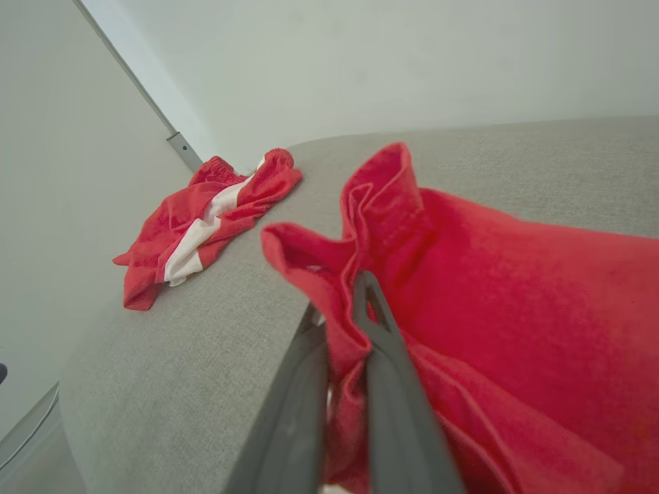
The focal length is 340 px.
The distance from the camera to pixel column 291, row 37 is 64.5 cm.
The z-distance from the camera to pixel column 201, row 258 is 35.9 cm.
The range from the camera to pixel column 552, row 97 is 42.8 cm.
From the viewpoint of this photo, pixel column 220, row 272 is 34.2 cm away.
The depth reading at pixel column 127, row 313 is 39.9 cm.
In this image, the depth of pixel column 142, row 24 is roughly 91.2 cm.
